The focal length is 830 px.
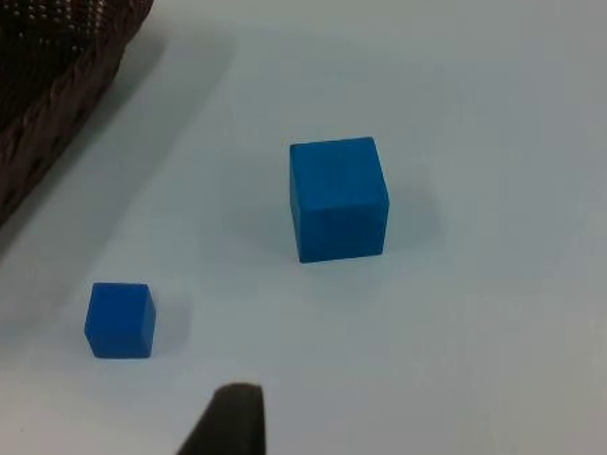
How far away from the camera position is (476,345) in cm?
44.9

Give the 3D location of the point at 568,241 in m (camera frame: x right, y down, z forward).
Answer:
(0.156, 0.008, 0.494)

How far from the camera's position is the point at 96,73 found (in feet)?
1.69

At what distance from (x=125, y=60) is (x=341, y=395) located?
0.31m

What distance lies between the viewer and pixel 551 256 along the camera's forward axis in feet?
1.60

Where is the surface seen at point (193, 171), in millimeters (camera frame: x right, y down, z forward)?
(-71, -36, 533)

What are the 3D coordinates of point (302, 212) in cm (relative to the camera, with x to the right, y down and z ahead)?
(0.0, -0.8, 44.8)

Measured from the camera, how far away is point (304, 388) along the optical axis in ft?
1.42

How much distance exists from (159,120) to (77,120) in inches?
2.40

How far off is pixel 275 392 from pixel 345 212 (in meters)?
0.10

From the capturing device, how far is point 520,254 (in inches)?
19.19

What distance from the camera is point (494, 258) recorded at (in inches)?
19.14

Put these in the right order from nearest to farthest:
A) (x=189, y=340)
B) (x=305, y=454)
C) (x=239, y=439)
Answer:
1. (x=239, y=439)
2. (x=305, y=454)
3. (x=189, y=340)

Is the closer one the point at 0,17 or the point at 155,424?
the point at 155,424

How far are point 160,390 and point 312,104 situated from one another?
0.23 m

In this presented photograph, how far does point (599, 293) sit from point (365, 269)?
0.428 ft

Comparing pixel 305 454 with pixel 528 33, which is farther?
pixel 528 33

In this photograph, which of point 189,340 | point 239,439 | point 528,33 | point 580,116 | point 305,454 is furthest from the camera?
point 528,33

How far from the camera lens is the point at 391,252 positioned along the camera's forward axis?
0.49 metres

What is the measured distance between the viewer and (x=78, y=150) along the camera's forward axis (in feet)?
1.79

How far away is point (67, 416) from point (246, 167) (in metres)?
0.19

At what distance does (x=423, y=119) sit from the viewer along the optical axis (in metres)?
0.56

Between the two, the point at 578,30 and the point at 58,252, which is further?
the point at 578,30
